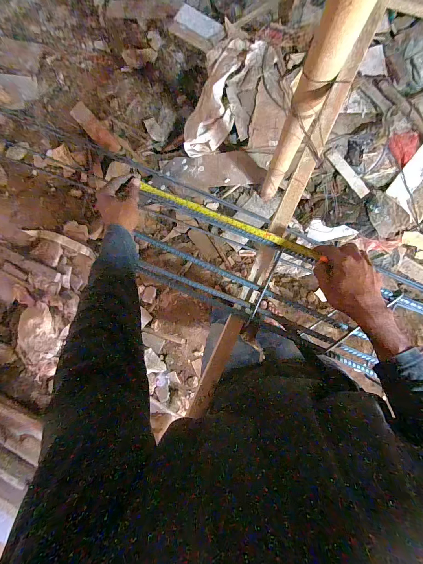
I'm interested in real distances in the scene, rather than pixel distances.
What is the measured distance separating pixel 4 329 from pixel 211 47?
5.956ft

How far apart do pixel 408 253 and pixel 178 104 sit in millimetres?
1437

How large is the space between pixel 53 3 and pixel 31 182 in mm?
1025

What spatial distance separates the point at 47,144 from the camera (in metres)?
1.482

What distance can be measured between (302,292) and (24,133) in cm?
181.1

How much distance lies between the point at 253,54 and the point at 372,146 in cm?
66.2

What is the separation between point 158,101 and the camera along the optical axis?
1.456 metres

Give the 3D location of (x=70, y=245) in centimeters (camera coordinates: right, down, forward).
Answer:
(-82.8, -21.5, 150.8)

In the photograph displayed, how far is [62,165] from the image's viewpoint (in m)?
1.518

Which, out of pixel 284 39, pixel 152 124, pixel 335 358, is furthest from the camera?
pixel 152 124

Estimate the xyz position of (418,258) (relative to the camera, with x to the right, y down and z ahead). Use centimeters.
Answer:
(100.2, -11.3, 124.4)

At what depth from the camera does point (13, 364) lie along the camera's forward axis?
1.423 metres

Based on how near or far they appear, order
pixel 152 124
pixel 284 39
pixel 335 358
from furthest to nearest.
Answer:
pixel 152 124 → pixel 284 39 → pixel 335 358

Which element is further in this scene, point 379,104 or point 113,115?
point 113,115

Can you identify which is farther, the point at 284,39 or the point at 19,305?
the point at 19,305

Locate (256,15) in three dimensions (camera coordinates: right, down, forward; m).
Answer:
(0.216, -1.279, 1.238)

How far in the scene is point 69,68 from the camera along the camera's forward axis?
147.9 cm

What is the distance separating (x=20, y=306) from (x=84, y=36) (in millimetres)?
1593

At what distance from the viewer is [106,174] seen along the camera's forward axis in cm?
147.9

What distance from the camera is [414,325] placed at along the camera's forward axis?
1.239 meters

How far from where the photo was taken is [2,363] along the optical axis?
1.432 m

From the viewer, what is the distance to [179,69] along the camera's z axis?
144.4 cm

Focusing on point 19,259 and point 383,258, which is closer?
point 383,258
